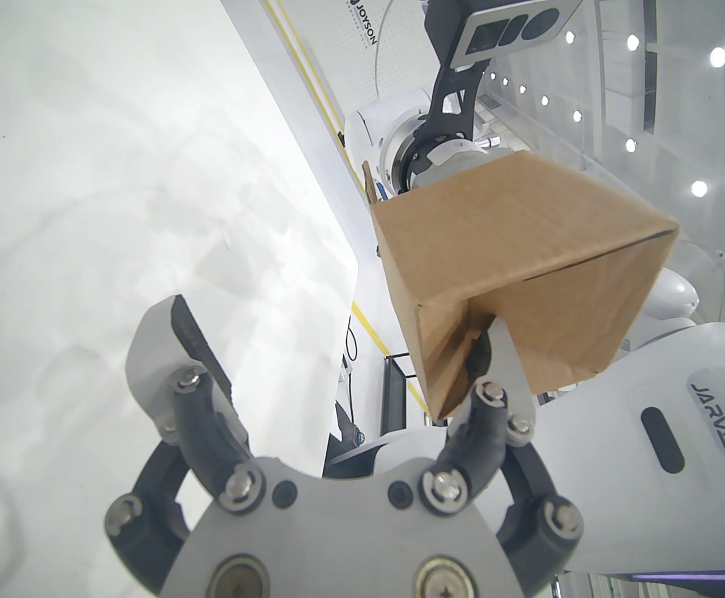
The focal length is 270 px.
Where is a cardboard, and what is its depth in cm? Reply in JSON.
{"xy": [519, 237], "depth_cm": 8.3}
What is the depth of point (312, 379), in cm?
41.8
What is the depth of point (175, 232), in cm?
26.0
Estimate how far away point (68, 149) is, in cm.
18.6
